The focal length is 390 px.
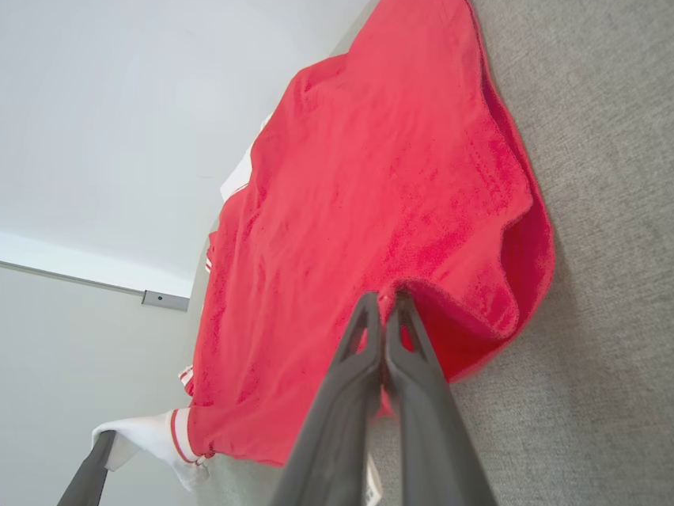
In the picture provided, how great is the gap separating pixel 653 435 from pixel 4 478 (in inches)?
56.74

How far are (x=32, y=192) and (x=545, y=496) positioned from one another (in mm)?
1188

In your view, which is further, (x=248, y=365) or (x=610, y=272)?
(x=248, y=365)

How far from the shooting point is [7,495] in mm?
1014

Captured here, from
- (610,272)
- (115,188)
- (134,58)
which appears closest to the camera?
(610,272)

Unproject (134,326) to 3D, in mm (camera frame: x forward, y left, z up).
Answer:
(1284, 623, -232)

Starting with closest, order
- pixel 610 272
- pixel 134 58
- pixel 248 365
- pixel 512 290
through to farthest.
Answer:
pixel 610 272
pixel 512 290
pixel 248 365
pixel 134 58

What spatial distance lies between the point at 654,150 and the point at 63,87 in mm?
877

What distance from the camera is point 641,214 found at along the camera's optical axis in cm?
10.3

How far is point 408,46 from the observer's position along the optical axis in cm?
23.8

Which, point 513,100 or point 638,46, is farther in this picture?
point 513,100

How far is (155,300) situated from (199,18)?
946 mm

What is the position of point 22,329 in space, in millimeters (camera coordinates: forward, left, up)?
(1177, 872, -218)

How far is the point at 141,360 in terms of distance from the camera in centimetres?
126.2

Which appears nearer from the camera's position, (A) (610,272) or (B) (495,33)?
(A) (610,272)

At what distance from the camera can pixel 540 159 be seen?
0.140 meters

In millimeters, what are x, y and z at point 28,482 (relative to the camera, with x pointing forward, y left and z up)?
(1061, 816, -608)

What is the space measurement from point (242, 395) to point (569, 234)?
10.65 inches

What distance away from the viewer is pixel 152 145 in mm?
826

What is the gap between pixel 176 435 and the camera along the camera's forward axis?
1.122 ft

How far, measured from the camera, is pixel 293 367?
0.250 meters

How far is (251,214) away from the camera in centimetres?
40.5
